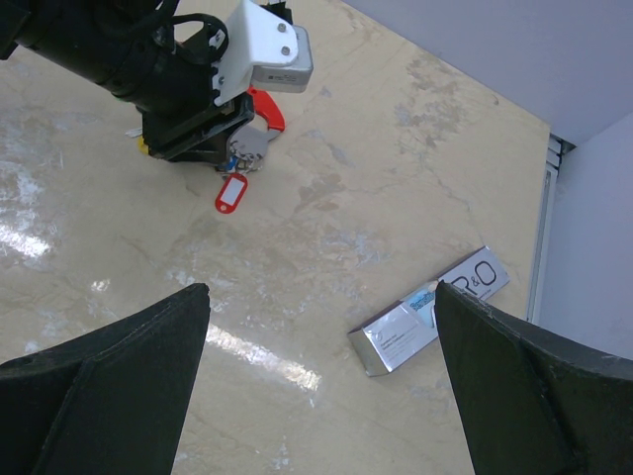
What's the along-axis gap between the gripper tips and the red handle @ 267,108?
Close to 33.6 cm.
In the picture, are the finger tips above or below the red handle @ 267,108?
In the picture, the finger tips are below the red handle @ 267,108.
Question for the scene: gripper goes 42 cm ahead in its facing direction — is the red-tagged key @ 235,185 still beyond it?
no
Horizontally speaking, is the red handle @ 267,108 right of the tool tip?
no
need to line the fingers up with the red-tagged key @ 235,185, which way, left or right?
Should be left.
